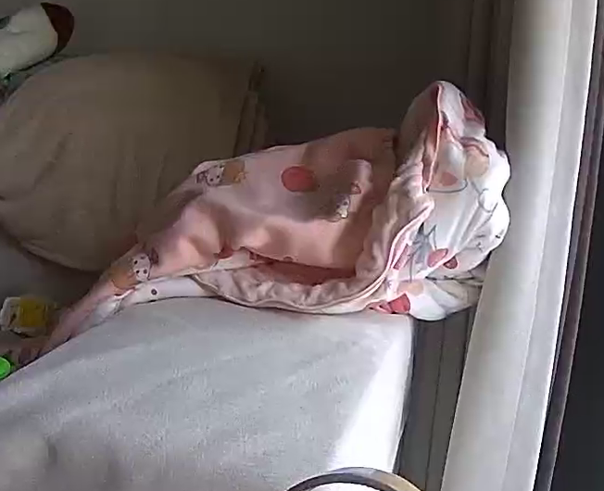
Measured from the camera, the spot at [313, 175] is 68.1 centimetres away.
In this image, the depth of the spot at [22, 235] is roughly 103.0 centimetres.
From the look of it, the spot at [510, 63] is 59.9 centimetres from the camera.
The camera depth at the spot at [373, 334] is 56.3 centimetres.
